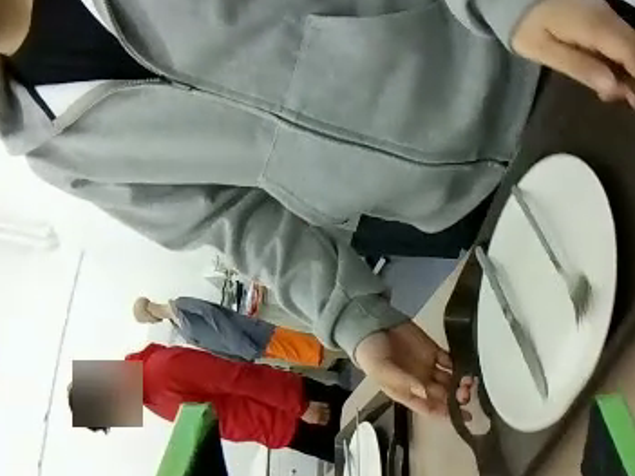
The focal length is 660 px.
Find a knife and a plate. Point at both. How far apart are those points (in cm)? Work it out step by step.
Knife: at (520, 335), depth ≈ 59.3 cm
Plate: at (561, 187), depth ≈ 56.5 cm
Gap across the image ≈ 13.7 cm
Depth gap = 59.3 − 56.5 = 2.8 cm
Straight-line distance = √(gap across the image² + depth gap²) = √(13.7² + 2.8²) = 14.0 cm
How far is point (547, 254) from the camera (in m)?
0.578
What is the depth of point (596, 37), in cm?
46.2
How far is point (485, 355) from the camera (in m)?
0.665
